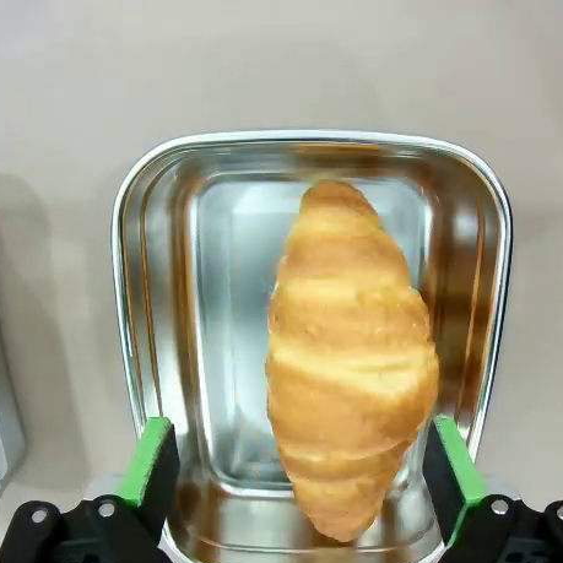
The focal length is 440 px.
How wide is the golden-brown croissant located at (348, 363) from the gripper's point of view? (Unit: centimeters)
Approximately 6 cm.
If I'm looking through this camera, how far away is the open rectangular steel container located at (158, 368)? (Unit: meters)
The open rectangular steel container located at (158, 368) sits about 0.16 m away.
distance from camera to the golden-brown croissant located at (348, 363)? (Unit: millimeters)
Roughly 133 mm from the viewpoint.
